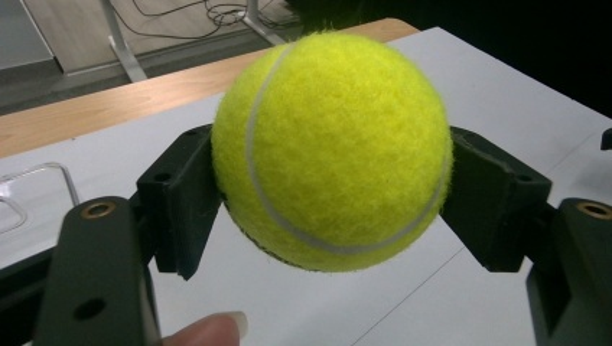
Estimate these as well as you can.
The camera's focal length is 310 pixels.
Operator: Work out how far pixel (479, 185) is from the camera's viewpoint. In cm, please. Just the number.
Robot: 8.7
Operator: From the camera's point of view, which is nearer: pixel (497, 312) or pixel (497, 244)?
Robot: pixel (497, 244)
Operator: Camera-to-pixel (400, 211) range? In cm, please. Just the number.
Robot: 7.8
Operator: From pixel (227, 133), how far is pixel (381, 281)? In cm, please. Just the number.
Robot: 20.4
